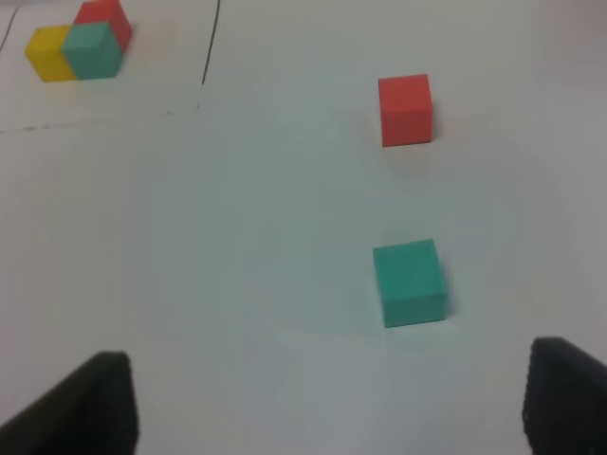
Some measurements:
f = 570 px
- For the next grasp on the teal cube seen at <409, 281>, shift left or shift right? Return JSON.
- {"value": "right"}
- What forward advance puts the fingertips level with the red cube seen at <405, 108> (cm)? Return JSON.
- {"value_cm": 35.7}
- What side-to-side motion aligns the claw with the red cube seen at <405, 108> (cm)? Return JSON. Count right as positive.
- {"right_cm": 7.9}
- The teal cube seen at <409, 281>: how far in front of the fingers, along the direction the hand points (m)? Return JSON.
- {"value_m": 0.227}
